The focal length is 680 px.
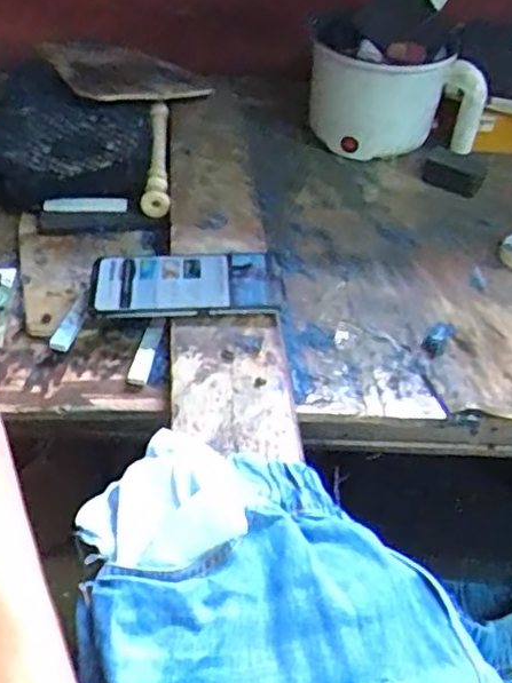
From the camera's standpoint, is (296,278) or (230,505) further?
(296,278)

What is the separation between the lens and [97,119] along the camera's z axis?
0.817m

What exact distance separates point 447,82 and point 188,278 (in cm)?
40.1

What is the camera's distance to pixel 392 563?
1.354 feet

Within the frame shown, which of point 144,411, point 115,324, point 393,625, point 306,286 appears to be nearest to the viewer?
point 393,625

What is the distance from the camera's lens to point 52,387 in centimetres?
54.8

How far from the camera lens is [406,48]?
2.474 feet

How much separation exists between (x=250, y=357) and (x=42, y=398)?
0.552ft

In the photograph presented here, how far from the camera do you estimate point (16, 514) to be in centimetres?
28.8

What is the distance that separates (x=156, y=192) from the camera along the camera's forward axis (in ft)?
2.312

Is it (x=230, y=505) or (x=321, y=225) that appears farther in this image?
(x=321, y=225)

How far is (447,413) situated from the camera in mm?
556

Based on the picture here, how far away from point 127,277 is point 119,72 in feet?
1.449

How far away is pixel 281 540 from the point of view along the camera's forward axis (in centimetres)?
41.5

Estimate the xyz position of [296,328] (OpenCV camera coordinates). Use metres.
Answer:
(0.036, -0.011, 0.618)

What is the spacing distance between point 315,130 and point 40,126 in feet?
1.093

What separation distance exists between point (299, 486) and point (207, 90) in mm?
559

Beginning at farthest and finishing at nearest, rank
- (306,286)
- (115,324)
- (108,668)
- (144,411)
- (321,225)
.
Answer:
(321,225) > (306,286) > (115,324) > (144,411) > (108,668)

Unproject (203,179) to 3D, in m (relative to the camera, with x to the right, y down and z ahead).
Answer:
(-0.057, -0.176, 0.742)

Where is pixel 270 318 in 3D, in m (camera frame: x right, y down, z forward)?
(0.013, -0.019, 0.578)

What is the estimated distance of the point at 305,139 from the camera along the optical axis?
34.38 inches

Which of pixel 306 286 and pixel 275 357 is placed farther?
pixel 306 286

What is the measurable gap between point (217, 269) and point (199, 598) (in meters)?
0.313
